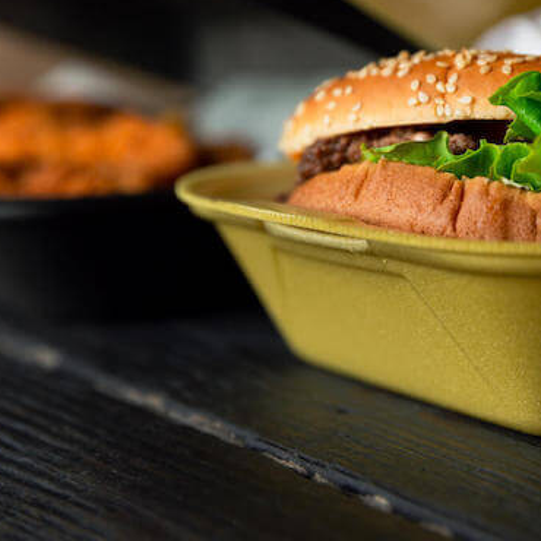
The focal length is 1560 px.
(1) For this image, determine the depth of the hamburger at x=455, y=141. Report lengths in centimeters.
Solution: ~48.5 centimeters.
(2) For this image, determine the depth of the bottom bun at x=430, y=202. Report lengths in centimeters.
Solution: ~45.5 centimeters.
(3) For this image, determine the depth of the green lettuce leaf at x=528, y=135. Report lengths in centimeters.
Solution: ~46.8 centimeters.
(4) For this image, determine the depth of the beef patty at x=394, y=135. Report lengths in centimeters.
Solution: ~50.6 centimeters.
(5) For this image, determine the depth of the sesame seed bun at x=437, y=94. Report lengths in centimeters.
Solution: ~48.1 centimeters.
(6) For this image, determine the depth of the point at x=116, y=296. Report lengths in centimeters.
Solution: ~60.7 centimeters.
